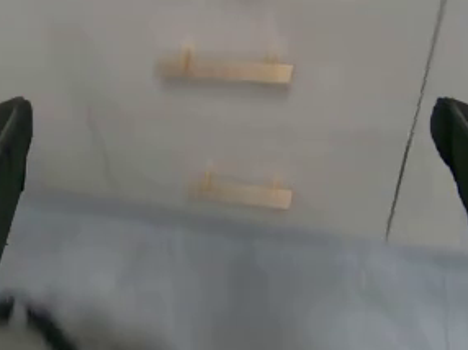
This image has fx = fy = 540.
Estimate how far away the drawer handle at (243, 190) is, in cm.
72.6
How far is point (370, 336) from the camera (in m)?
0.76
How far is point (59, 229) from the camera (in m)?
0.93
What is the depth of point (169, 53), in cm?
57.0
